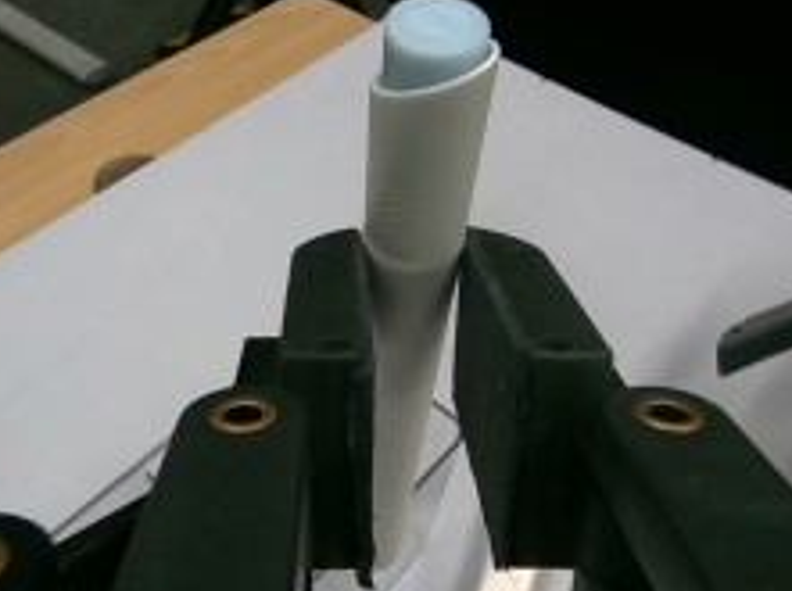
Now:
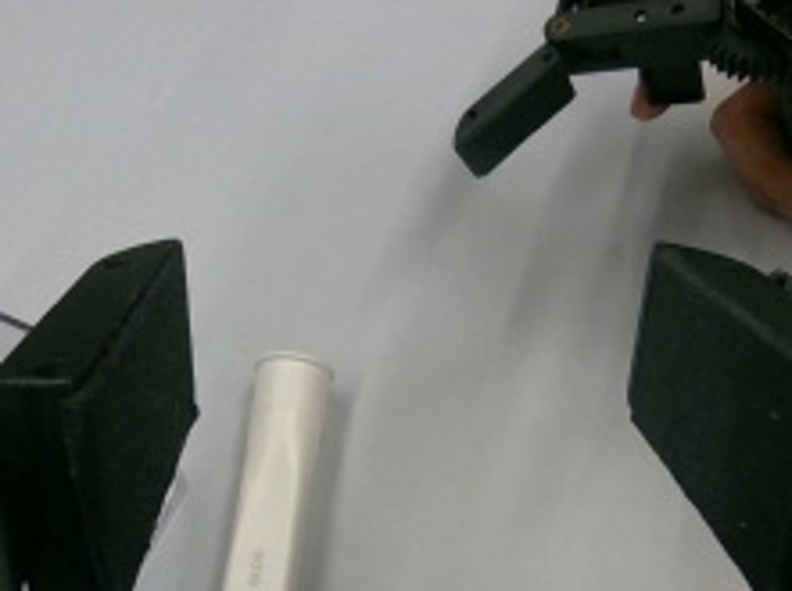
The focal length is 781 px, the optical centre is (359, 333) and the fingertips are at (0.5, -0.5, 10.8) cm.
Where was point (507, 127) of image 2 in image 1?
[753, 346]
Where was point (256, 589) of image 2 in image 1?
out of view
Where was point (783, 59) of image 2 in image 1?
out of view
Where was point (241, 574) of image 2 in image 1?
out of view
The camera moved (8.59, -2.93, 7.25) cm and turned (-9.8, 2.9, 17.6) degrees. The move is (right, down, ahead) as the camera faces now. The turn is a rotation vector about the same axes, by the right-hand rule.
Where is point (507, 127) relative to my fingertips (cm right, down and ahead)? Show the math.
In image 1: (753, 346)
Lens distortion: small
Without the rotation = (753, 346) rotated by (9.8, -2.9, -17.6) degrees = (679, 100)
Disparity in x = 679 - 507 = 172 px
Pixels from centre = 679 - 359 = 320 px
Depth = (focal length · move right - pixels from centre · move ahead) / disparity = (781 · 8.59 - 320 · 7.25) / 172 = (6708.79 - 2320) / 172 = 4388.79 / 172 = 25.5 cm
Right of the camera = (x - centre x) · depth / focal length = (507 - 359) · 25.5 / 781 = 4.8 cm
Down from the camera = (y - centre y) · depth / focal length = (127 - 333) · 25.5 / 781 = -6.7 cm
Offset = (right, down, depth) - fingertips = (4.8, -6.7, 25.5) - (0.5, -0.5, 10.8) = (4.3, -6.2, 14.7) cm
Between the fingers? no
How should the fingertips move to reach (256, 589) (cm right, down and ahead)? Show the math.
In image 1: out of view, so can't triangulate
Estimated depth ≈ 22.3 cm
Right of the camera = (x - centre x) · depth / focal length = (256 - 359) · 22.3 / 781 = -2.9 cm
Down from the camera = (y - centre y) · depth / focal length = (589 - 333) · 22.3 / 781 = 7.3 cm
Offset = (right, down, depth) - fingertips = (-2.9, 7.3, 22.3) - (0.5, -0.5, 10.8) = (-3.4, 7.8, 11.5) cm
Between the fingers? no
